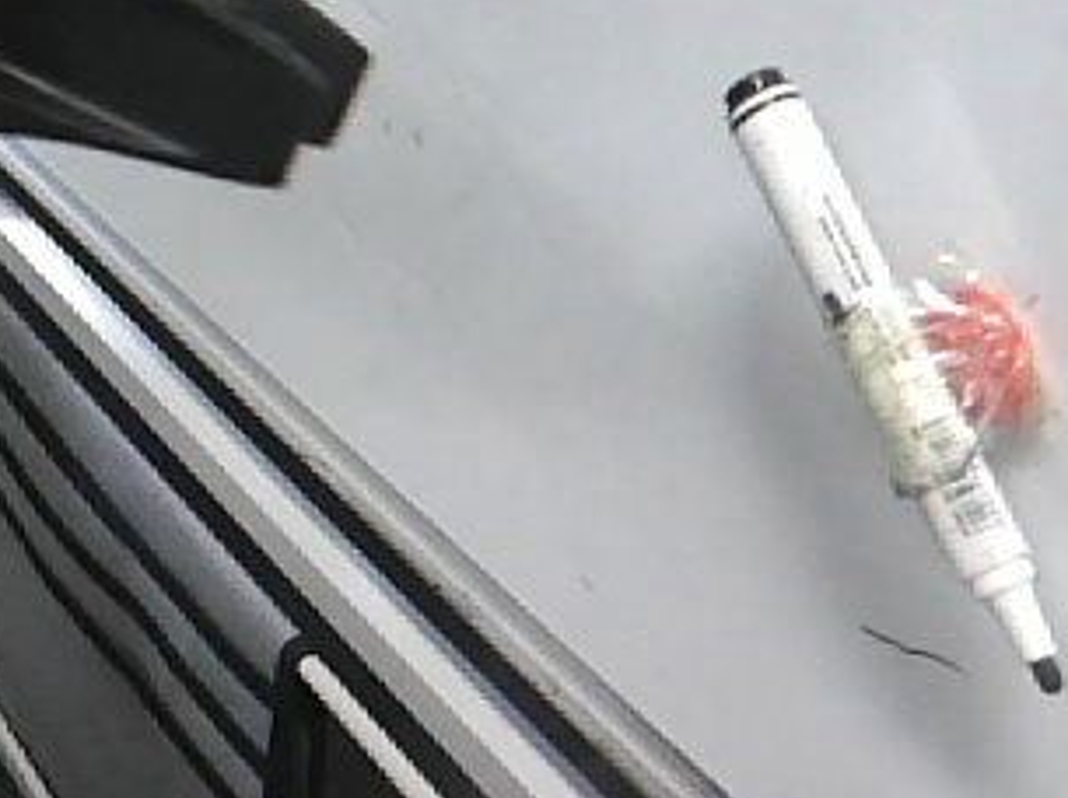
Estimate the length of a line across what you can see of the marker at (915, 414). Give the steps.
Real span: about 13.7 cm
Opposite edges: (757, 76), (1045, 690)
Span in the image = sqrt((1045 - 757)^2 + (690 - 76)^2) = 678 px
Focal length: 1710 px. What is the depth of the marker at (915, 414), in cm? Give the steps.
Distance = focal length * real span / span in the image = 1710 * 13.7 / 678 = 34.6 cm
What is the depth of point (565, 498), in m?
0.479
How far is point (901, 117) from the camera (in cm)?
34.7
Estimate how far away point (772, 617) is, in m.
0.413
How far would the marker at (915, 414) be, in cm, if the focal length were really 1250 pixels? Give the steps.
Distance = focal length * real span / span in the image = 1250 * 13.7 / 678 = 25.3 cm
